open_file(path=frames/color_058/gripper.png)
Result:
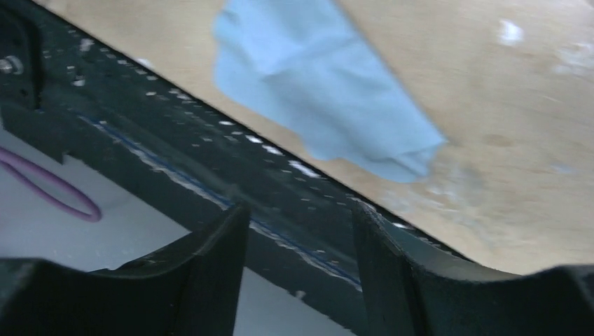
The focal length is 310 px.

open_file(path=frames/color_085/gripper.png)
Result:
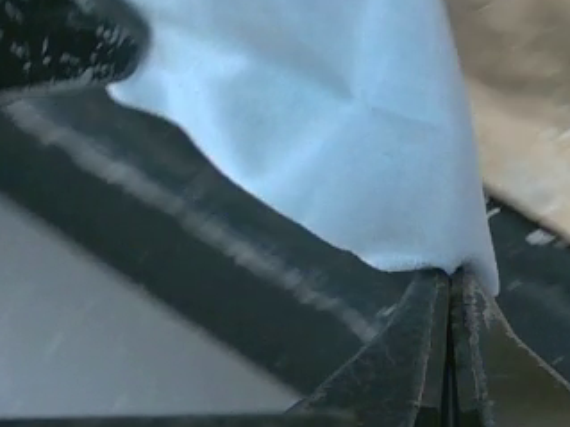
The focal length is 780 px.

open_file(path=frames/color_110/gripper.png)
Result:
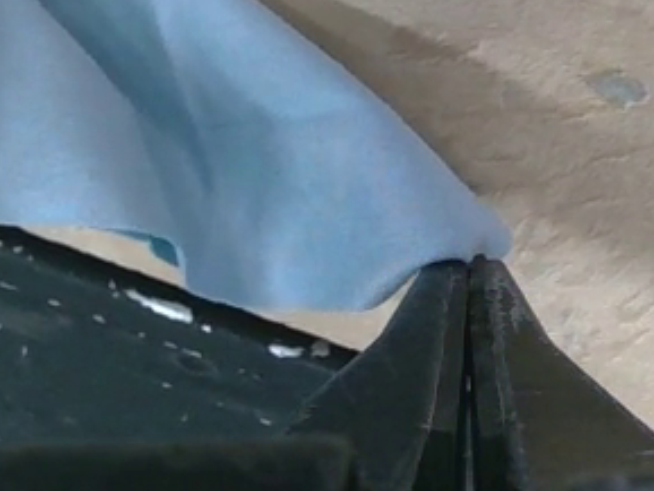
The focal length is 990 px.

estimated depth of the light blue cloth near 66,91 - 0.149 m
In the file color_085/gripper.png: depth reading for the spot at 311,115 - 0.148 m
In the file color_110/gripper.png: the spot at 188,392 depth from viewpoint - 0.211 m
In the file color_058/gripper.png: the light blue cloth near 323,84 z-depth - 0.154 m
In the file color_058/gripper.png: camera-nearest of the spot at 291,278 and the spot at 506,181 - the spot at 506,181
